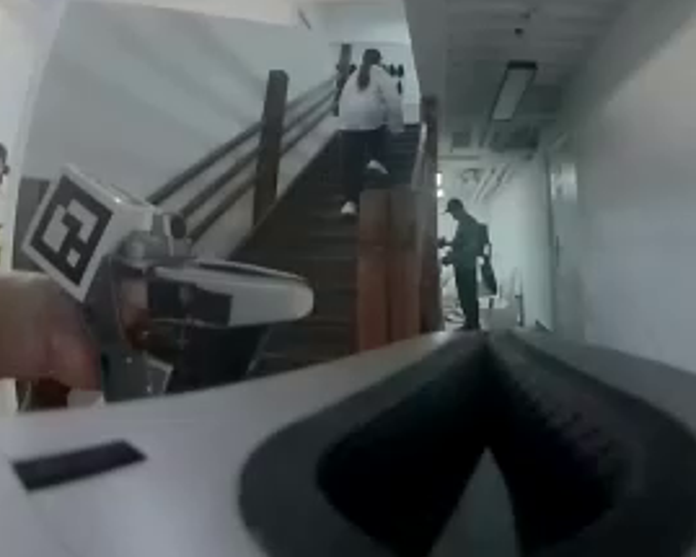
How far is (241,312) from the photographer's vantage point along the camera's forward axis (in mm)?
268

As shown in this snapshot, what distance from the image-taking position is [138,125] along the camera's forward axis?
2.14 meters

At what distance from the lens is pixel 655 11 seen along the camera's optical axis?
4.064 ft

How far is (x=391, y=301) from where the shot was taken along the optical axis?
43.24 inches

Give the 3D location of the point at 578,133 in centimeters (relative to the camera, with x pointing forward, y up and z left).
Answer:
(279.7, 117.5, -196.0)

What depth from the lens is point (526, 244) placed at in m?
4.64

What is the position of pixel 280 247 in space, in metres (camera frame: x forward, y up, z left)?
(3.149, 0.224, 0.514)

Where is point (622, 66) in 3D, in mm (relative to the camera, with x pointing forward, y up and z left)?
(1764, 1261, -1685)

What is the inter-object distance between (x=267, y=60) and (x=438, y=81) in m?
1.70

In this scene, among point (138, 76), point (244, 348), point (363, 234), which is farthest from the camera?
point (138, 76)

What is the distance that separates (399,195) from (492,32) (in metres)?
2.02

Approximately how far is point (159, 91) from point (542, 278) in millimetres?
4280

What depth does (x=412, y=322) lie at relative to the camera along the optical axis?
1.09 m

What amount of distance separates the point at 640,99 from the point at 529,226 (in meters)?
3.04

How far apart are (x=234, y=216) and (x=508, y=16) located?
2.48m

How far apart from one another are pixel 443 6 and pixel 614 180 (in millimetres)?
1637

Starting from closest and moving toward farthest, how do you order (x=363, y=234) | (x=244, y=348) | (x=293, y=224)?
(x=244, y=348)
(x=363, y=234)
(x=293, y=224)

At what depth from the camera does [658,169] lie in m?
1.56

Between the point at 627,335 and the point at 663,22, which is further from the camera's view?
the point at 627,335

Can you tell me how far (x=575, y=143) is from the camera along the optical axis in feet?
9.42

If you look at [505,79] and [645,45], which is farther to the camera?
[505,79]

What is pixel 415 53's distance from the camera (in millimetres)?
2363

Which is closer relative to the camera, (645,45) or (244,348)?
(244,348)
